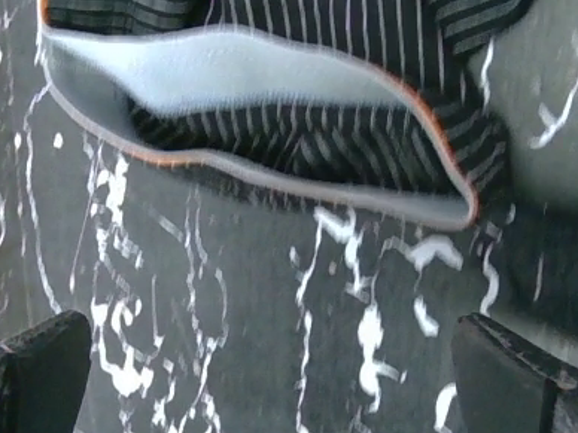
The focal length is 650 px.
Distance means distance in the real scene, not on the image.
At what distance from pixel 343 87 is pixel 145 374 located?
0.162 metres

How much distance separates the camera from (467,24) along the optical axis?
0.163 metres

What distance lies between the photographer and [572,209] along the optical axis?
0.537 ft

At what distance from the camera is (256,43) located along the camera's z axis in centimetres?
16.2

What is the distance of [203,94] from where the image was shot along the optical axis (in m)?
0.183

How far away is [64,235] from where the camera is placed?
27.8 cm

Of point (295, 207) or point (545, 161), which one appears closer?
point (545, 161)

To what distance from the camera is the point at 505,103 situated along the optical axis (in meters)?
0.168

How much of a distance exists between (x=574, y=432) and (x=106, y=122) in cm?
15.2

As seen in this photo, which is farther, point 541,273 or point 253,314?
point 253,314

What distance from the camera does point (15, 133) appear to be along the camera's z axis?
0.283 metres

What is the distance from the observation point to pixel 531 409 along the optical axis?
98mm

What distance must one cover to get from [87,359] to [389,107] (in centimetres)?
9.5

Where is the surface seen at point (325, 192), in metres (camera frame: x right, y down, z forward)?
(0.009, -0.006, 0.158)

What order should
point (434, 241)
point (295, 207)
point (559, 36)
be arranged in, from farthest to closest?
point (295, 207) > point (434, 241) > point (559, 36)

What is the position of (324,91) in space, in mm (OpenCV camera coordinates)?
(9, -32, 166)

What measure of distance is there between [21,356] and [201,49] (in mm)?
92

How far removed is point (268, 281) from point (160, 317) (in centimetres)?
5.8

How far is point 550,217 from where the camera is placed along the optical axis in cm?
16.7

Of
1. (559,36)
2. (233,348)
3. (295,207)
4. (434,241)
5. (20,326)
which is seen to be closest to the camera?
(559,36)

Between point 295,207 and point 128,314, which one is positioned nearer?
point 295,207

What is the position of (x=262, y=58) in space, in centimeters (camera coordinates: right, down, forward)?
(-0.6, -3.9, 16.5)

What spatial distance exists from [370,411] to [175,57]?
12.6 centimetres
